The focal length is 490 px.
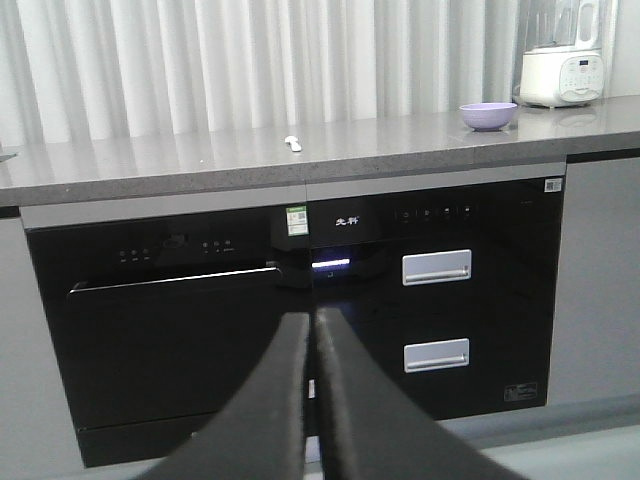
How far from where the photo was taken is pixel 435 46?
5.409 feet

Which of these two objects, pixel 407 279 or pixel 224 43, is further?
pixel 224 43

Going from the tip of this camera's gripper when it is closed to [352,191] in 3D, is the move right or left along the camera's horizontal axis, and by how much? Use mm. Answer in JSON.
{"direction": "right", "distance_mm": 95}

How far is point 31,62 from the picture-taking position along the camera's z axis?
1509mm

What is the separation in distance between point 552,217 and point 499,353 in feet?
1.19

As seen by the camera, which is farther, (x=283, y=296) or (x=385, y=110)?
(x=385, y=110)

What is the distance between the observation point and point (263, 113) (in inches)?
65.28

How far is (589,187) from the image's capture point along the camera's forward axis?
3.672ft

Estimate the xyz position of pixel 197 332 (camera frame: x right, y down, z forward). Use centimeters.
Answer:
(-25.3, 26.0, 112.9)

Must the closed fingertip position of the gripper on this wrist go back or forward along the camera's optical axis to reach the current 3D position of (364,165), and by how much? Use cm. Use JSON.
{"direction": "forward", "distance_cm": 93.6}

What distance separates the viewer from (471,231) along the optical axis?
44.73 inches

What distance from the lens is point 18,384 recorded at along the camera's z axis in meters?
1.11

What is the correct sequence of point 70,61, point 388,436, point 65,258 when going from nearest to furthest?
1. point 388,436
2. point 65,258
3. point 70,61

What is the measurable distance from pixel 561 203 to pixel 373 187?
1.419 feet

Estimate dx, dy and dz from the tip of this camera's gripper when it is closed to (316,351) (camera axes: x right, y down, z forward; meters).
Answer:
(0.001, -0.007, -0.035)

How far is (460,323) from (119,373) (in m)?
0.81

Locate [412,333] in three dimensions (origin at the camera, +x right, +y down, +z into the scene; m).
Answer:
(0.251, 0.280, 1.204)

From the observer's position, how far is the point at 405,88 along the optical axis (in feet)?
5.51

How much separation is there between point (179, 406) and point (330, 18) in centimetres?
121.4

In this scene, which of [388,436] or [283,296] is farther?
[283,296]

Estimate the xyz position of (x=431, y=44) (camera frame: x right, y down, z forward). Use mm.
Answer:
(405, -574, 1649)

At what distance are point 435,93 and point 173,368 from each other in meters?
1.21

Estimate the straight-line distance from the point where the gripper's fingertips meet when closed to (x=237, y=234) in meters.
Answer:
0.97

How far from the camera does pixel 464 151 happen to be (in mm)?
1074

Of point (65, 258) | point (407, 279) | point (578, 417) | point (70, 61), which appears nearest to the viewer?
point (65, 258)

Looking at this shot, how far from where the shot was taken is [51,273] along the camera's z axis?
1039 mm

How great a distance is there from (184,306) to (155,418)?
0.30 meters
